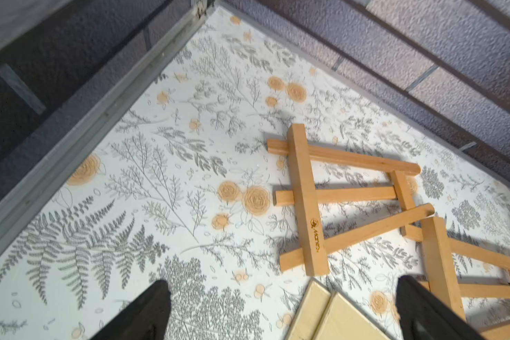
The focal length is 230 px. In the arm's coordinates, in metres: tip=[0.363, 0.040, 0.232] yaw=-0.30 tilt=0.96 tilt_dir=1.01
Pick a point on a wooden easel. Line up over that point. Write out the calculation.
Wooden easel: pixel (305, 197)
Going straight down, the gripper lands at: (217, 279)
Error right in the image ≈ 0.096 m
Error up in the image ≈ 0.089 m
Image right, in the arm's axes = (cos(yaw), sin(yaw)) = (cos(-0.30), sin(-0.30)) = (0.955, -0.296)
Image up, in the arm's axes = (-sin(yaw), cos(yaw)) = (0.296, 0.955)
Move = error right × image right + error up × image up = 0.096 × (0.955, -0.296) + 0.089 × (0.296, 0.955) = (0.118, 0.057) m
New position = tip + move = (0.363, 0.040) + (0.118, 0.057) = (0.481, 0.097) m
Distance to move = √(0.118² + 0.057²) = 0.131 m
Lined up already (within 0.02 m)? 0.131 ≥ 0.02, so no
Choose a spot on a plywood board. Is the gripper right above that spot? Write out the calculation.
Plywood board: pixel (348, 339)
Going straight down, the gripper lands at: (217, 279)
Error right in the image ≈ 0.172 m
Error up in the image ≈ -0.067 m
Image right, in the arm's axes = (cos(yaw), sin(yaw)) = (cos(-0.30), sin(-0.30)) = (0.955, -0.296)
Image up, in the arm's axes = (-sin(yaw), cos(yaw)) = (0.296, 0.955)
Move = error right × image right + error up × image up = 0.172 × (0.955, -0.296) + (-0.067) × (0.296, 0.955) = (0.144, -0.115) m
New position = tip + move = (0.363, 0.040) + (0.144, -0.115) = (0.507, -0.075) m
Distance to move = √(0.144² + (-0.115)²) = 0.184 m
Lined up (within 0.02 m)? 0.184 ≥ 0.02, so no
